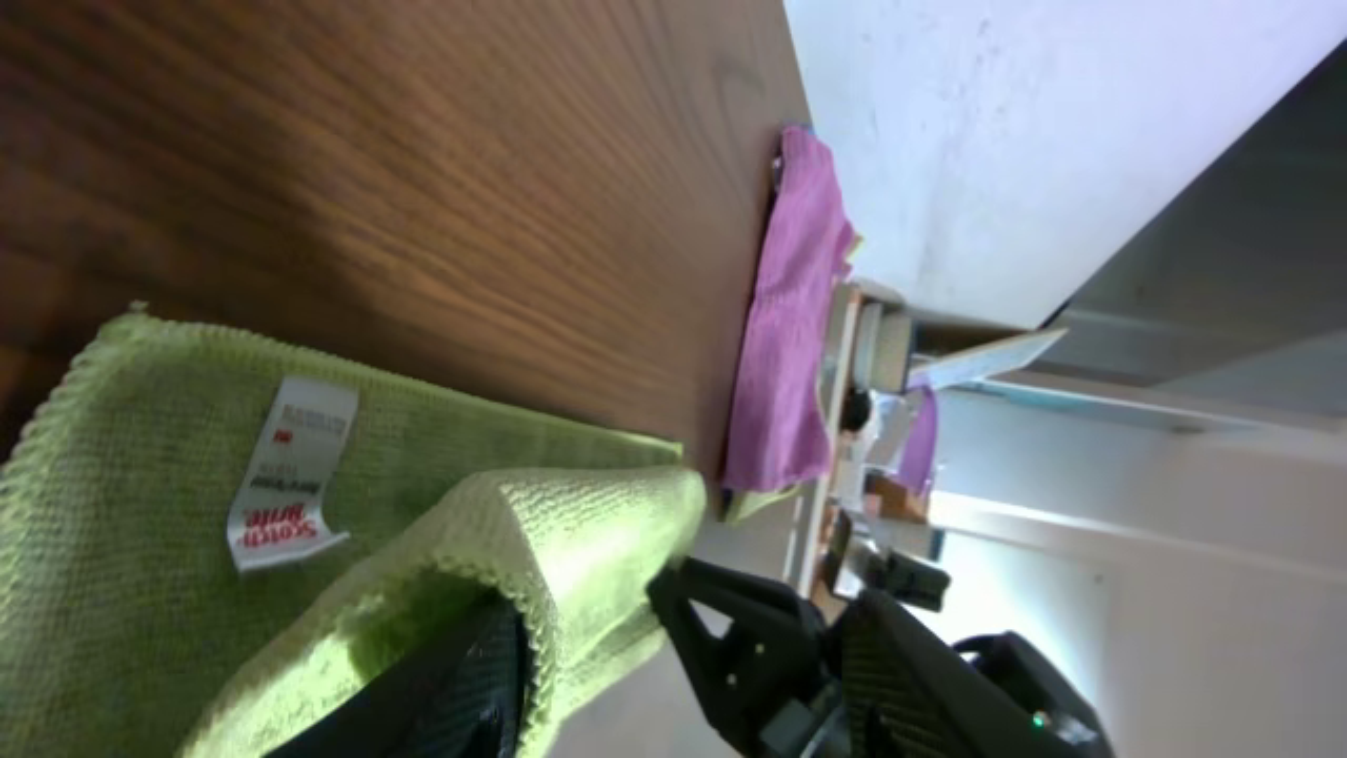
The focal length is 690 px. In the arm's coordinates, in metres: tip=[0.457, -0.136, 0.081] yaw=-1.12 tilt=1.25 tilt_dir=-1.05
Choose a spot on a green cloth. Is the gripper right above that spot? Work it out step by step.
Green cloth: pixel (137, 622)
Going straight down, the gripper lands at: (188, 501)
Offset right in the picture ≈ -0.013 m
Offset up in the picture ≈ -0.016 m
Picture right, in the arm's axes = (cos(yaw), sin(yaw)) = (cos(-1.12), sin(-1.12)) = (0.436, -0.900)
Picture up, in the arm's axes = (-sin(yaw), cos(yaw)) = (0.900, 0.436)
Move = offset right * picture right + offset up * picture up = -0.013 * (0.436, -0.900) + (-0.016) * (0.900, 0.436) = (-0.020, 0.005) m
Target = tip + move = (0.457, -0.136) + (-0.020, 0.005) = (0.437, -0.131) m
Distance to move = sqrt((-0.020)^2 + 0.005^2) = 0.021 m
Lined up (within 0.02 m)? 0.021 >= 0.02, so no
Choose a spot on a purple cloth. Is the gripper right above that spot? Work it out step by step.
Purple cloth: pixel (765, 432)
Going straight down, the gripper lands at: (188, 501)
Offset right in the picture ≈ 0.397 m
Offset up in the picture ≈ -0.168 m, ignoring height (the point only appears above the landing spot because of the viewpoint)
Picture right, in the arm's axes = (cos(yaw), sin(yaw)) = (cos(-1.12), sin(-1.12)) = (0.436, -0.900)
Picture up, in the arm's axes = (-sin(yaw), cos(yaw)) = (0.900, 0.436)
Move = offset right * picture right + offset up * picture up = 0.397 * (0.436, -0.900) + (-0.168) * (0.900, 0.436) = (0.022, -0.431) m
Target = tip + move = (0.457, -0.136) + (0.022, -0.431) = (0.479, -0.567) m
Distance to move = sqrt(0.022^2 + (-0.431)^2) = 0.432 m
Lined up (within 0.02 m)? 0.432 >= 0.02, so no
